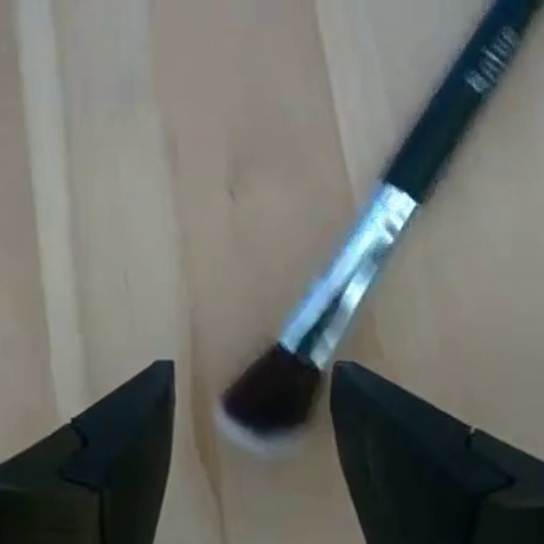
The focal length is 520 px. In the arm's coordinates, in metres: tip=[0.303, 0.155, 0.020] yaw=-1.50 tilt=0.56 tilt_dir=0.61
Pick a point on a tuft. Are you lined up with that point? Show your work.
Tuft: at (263, 398)
Spot straight below the gripper: (279, 379)
Offset right in the image ~ -0.004 m
Offset up in the image ~ -0.005 m
Image right, in the arm's axes = (cos(yaw), sin(yaw)) = (cos(-1.50), sin(-1.50)) = (0.071, -0.997)
Image up, in the arm's axes = (-sin(yaw), cos(yaw)) = (0.997, 0.071)
Move = offset right * image right + offset up * image up = -0.004 * (0.071, -0.997) + (-0.005) * (0.997, 0.071) = (-0.005, 0.004) m
New position = tip + move = (0.303, 0.155) + (-0.005, 0.004) = (0.298, 0.159) m
Distance to move = sqrt((-0.005)**2 + 0.004**2) = 0.006 m
Lined up (within 0.02 m)? 0.006 < 0.02, so yes
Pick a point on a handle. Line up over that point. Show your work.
Handle: at (458, 98)
Spot straight below the gripper: (279, 379)
Offset right in the image ~ 0.046 m
Offset up in the image ~ 0.068 m
Image right, in the arm's axes = (cos(yaw), sin(yaw)) = (cos(-1.50), sin(-1.50)) = (0.071, -0.997)
Image up, in the arm's axes = (-sin(yaw), cos(yaw)) = (0.997, 0.071)
Move = offset right * image right + offset up * image up = 0.046 * (0.071, -0.997) + 0.068 * (0.997, 0.071) = (0.071, -0.041) m
New position = tip + move = (0.303, 0.155) + (0.071, -0.041) = (0.374, 0.114) m
Distance to move = sqrt(0.071**2 + (-0.041)**2) = 0.082 m
Lined up before the move (within 0.02 m)? 0.082 >= 0.02, so no
